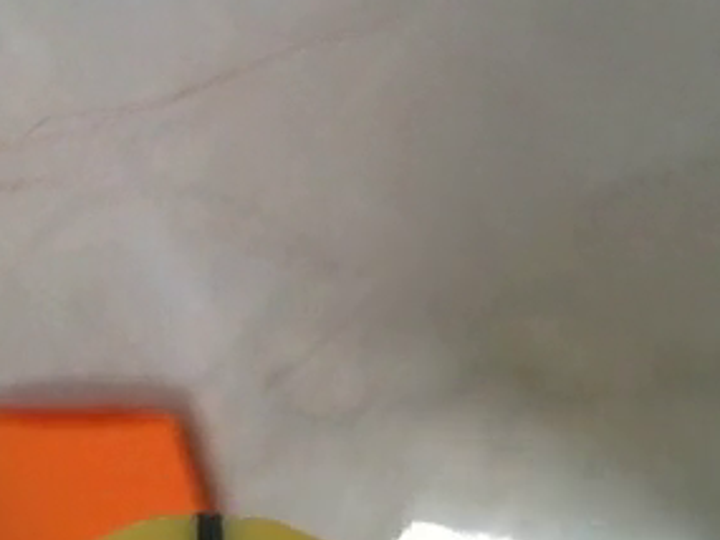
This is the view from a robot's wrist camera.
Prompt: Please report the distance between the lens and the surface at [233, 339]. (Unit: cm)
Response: Maybe 12 centimetres.

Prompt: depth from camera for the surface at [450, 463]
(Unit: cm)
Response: 11 centimetres from the camera.

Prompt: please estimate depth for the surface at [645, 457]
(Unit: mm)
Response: The surface at [645, 457] sits about 99 millimetres away.

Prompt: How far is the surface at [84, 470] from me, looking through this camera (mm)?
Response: About 146 millimetres.

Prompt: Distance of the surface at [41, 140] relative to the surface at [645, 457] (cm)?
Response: roughly 8 centimetres

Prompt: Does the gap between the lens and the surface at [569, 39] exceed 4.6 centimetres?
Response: yes

